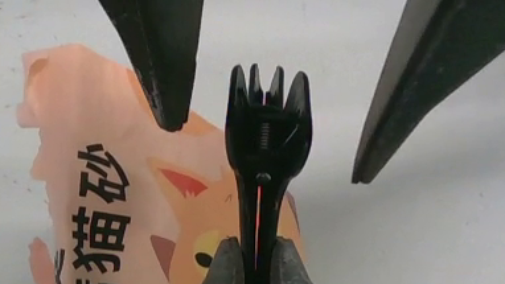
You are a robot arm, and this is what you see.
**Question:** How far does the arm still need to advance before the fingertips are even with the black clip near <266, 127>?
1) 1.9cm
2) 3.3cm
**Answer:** 1)

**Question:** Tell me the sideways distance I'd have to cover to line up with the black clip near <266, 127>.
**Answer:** 0.1cm right

